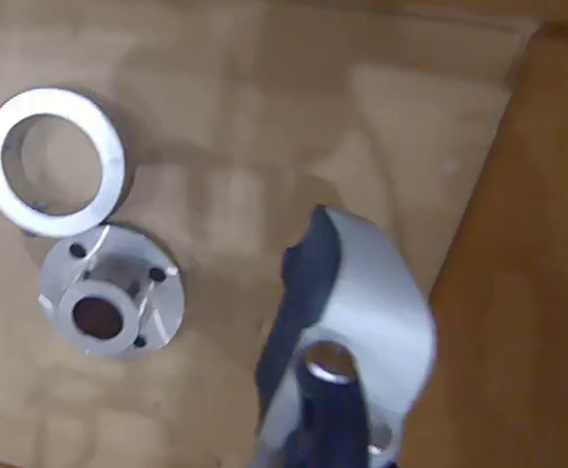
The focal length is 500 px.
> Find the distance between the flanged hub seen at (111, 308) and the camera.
6.3 inches
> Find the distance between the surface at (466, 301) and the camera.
6.6 inches
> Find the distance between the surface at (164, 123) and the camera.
6.3 inches
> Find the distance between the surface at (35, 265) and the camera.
6.9 inches
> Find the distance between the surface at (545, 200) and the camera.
5.5 inches
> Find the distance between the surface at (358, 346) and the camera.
3.4 inches
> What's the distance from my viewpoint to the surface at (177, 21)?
5.8 inches
